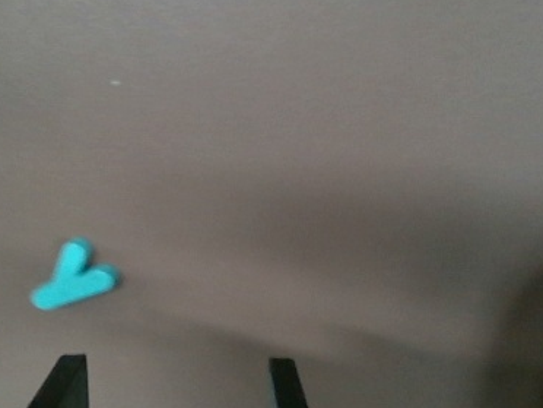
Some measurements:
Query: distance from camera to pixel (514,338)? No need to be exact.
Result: 0.22 meters
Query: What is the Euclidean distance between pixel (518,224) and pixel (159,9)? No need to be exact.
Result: 0.15 meters
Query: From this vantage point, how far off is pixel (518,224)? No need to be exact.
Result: 0.22 meters
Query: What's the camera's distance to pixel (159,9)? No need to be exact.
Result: 0.20 meters
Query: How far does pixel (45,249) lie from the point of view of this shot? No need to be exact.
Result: 0.23 meters
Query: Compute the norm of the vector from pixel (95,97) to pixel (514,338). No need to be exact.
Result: 0.18 meters
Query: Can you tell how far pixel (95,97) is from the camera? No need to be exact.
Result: 0.21 meters
